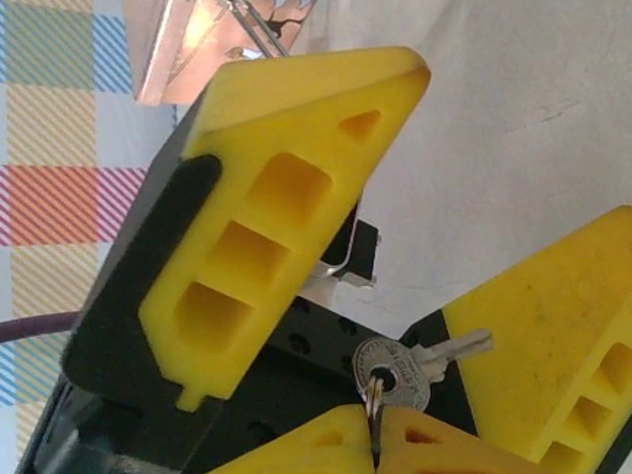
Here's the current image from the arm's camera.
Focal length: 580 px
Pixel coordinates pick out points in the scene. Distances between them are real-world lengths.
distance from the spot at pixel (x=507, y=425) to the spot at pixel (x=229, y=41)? approximately 306 millimetres
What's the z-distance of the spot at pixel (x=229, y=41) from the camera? approximately 361 millimetres
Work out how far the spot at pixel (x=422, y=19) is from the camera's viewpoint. approximately 257 millimetres
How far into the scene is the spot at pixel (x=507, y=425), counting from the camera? approximately 119 millimetres
